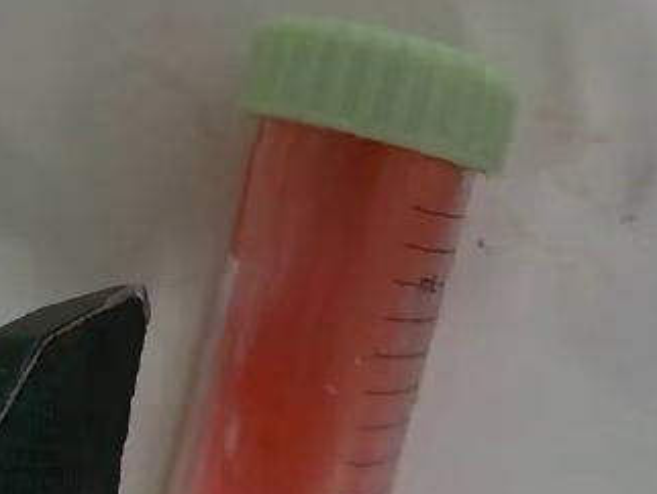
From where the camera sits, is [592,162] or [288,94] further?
[592,162]

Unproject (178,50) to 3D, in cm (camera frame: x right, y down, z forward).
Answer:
(-1.9, -2.5, 10.1)

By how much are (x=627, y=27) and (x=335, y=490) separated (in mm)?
76

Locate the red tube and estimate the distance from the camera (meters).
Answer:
(325, 448), 0.098 meters

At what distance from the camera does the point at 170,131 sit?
102 millimetres

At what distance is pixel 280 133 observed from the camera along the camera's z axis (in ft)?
0.307

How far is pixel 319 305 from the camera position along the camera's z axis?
94 mm

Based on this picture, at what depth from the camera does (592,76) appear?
0.113 metres

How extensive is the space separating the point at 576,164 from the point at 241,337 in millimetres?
55

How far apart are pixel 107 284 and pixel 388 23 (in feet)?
0.163

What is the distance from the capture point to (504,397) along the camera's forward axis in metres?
0.118

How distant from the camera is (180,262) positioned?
10.5 cm

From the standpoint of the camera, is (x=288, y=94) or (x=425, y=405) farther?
(x=425, y=405)

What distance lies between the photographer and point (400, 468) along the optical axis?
116 millimetres

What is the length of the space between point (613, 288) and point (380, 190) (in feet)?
0.158

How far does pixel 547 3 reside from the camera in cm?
11.0

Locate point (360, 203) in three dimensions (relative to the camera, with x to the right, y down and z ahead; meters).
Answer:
(0.004, -0.005, 0.091)
